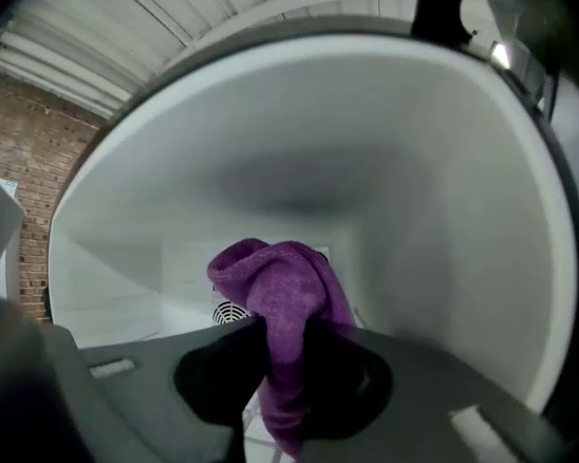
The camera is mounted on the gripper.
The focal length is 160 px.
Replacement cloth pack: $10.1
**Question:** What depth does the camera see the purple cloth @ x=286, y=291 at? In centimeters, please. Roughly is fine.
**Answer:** 9

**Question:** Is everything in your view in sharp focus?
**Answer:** No, the dark shapes at the lower left edge are blurry, while the middle of the view is clearer.

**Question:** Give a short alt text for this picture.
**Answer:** Gripper holding a purple cloth

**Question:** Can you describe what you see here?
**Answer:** My dark gripper is holding a bunched purple cloth in front of a large pale, curved interior, with a brick wall visible at the left.

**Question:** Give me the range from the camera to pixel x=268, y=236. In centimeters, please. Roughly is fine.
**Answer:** 22

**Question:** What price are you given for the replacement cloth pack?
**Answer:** $10.1

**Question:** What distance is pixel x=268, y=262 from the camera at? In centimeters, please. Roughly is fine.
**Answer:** 10

